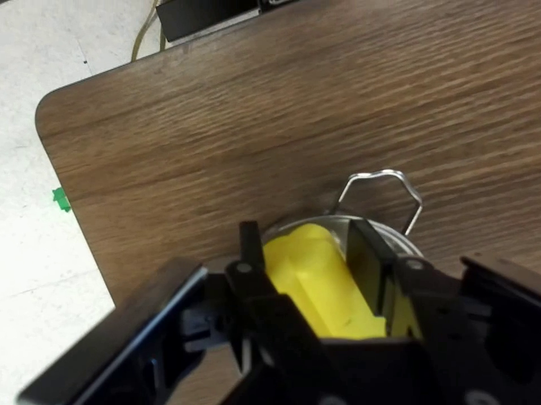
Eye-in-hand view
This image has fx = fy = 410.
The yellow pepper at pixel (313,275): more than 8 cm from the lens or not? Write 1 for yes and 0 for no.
1
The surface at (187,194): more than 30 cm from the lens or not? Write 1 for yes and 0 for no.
0
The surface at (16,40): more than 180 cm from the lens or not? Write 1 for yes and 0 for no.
0
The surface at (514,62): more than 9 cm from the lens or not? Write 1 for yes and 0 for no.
1
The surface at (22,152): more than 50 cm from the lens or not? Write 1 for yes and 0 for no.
1
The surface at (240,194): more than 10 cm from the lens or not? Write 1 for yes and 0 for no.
1
